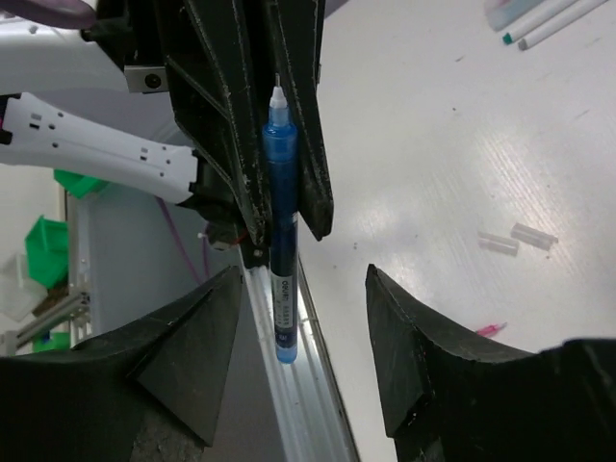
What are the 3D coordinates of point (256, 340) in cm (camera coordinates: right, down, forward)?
(-8.6, 16.4, 55.7)

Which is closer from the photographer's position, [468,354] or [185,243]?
[468,354]

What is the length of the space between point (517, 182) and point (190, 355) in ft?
1.410

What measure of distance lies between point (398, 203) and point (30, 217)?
1418mm

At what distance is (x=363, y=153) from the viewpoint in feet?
1.764

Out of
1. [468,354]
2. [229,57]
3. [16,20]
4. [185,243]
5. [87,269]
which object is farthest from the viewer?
[87,269]

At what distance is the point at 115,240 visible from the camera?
0.810 m

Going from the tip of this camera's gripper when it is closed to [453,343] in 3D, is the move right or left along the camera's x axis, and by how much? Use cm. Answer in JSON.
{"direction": "right", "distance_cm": 3.3}

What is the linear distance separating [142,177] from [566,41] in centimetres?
51.5

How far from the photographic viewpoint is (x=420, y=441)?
7.5 centimetres

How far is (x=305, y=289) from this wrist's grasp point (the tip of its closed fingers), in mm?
393

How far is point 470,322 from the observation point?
0.417 m

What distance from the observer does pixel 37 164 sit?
1.265ft

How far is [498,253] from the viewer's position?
41.8 centimetres

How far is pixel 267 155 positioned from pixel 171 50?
65mm

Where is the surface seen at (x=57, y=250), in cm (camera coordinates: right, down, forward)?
(-72.4, 6.1, 105.2)

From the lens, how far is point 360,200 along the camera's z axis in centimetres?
52.3

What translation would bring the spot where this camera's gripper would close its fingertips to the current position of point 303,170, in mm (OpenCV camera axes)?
(2, -35, -44)

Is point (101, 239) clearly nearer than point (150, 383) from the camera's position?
No

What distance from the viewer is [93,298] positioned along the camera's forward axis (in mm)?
797

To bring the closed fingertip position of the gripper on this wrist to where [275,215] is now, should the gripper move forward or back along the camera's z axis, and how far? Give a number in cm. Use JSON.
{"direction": "back", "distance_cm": 3.8}

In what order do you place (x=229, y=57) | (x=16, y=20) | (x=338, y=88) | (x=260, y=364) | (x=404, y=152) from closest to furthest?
(x=229, y=57), (x=16, y=20), (x=404, y=152), (x=260, y=364), (x=338, y=88)

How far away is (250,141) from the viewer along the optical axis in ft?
0.330

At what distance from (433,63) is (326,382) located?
44.9 cm

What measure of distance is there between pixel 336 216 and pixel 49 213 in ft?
4.087

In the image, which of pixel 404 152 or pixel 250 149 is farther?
pixel 404 152

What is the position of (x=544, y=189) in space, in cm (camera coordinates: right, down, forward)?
(25.0, -4.3, 40.8)
